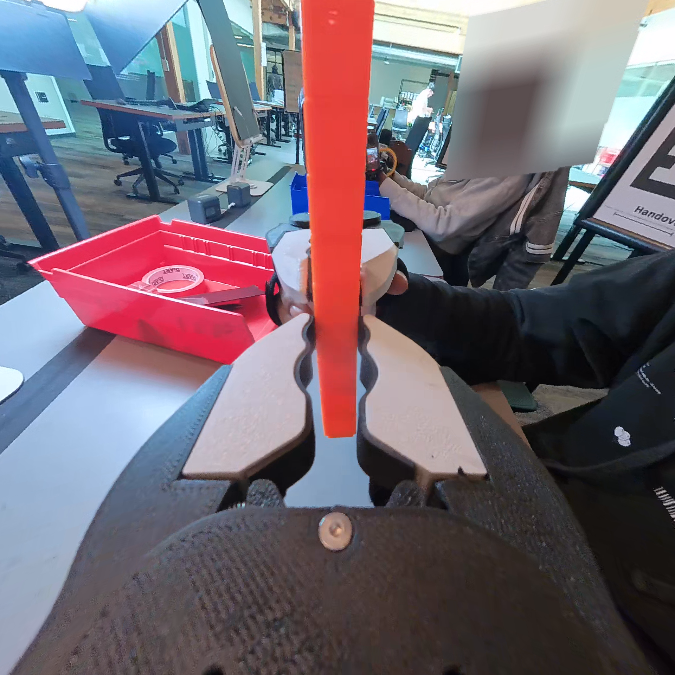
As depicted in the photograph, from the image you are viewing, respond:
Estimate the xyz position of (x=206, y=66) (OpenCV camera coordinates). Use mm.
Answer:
(-2229, -4599, 4808)

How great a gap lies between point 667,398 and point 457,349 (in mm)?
187

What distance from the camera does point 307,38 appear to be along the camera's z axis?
0.074 meters

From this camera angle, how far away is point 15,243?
6.092 feet

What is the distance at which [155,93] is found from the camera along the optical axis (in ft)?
12.694

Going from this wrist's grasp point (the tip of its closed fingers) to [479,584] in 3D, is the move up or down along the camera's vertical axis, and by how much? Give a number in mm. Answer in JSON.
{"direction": "down", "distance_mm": 47}

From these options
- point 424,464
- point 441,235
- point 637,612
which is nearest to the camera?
point 424,464

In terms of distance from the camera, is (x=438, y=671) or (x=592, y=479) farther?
(x=592, y=479)

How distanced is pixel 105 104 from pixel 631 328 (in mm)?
3609

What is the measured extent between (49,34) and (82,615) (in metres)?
0.718

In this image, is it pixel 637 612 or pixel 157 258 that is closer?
pixel 637 612

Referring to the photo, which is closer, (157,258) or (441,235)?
(157,258)

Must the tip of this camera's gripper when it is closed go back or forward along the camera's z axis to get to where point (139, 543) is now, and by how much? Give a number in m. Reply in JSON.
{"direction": "back", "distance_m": 0.093}

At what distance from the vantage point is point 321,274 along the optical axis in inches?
4.34

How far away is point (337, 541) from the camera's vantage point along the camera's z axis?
5.3 cm

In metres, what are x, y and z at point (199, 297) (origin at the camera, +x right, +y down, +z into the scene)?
(-0.225, -0.065, 0.460)

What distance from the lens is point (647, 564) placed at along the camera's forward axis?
0.229 meters

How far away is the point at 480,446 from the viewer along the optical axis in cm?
6.9

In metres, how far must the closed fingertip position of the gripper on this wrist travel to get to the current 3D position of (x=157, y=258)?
0.520

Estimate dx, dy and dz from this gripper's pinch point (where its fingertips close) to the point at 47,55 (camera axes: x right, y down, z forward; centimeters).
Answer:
(-42.7, -40.7, 27.3)

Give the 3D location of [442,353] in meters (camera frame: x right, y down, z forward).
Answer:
(0.144, 0.022, 0.389)

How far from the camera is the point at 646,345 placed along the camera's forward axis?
29.6 centimetres

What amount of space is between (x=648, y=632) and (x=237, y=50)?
148.3cm

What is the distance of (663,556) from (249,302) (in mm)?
559

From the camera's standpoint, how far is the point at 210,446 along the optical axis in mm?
68

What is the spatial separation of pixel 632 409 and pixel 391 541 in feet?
1.195

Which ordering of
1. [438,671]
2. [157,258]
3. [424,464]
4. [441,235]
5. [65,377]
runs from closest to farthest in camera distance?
[438,671] → [424,464] → [65,377] → [157,258] → [441,235]
